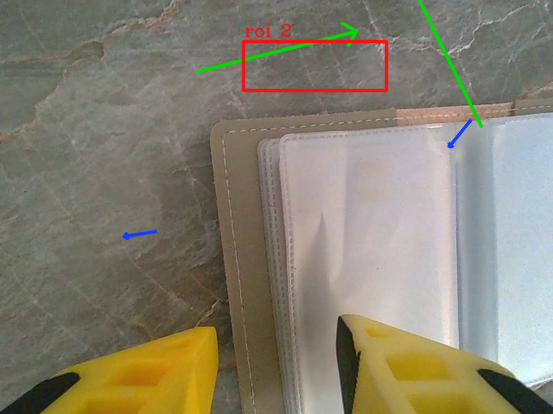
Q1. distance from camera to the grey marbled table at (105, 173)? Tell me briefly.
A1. About 0.10 m from the camera.

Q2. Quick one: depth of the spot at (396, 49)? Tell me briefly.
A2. 0.11 m or so.

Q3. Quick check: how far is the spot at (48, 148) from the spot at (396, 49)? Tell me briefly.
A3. approx 0.11 m

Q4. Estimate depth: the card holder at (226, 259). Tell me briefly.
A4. 0.11 m from the camera.

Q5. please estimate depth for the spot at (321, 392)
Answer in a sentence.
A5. The depth is 0.11 m.

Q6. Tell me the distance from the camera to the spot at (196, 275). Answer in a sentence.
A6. I'd say 0.10 m.

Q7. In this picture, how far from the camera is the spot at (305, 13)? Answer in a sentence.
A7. It's about 0.10 m away.

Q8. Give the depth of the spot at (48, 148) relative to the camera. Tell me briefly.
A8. Around 0.09 m.

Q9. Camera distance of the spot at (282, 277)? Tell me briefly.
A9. Approximately 0.10 m.

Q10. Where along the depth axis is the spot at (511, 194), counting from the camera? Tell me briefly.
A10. Estimated at 0.11 m.

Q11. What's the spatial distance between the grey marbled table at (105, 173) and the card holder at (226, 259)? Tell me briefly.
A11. Just about 0.04 m.

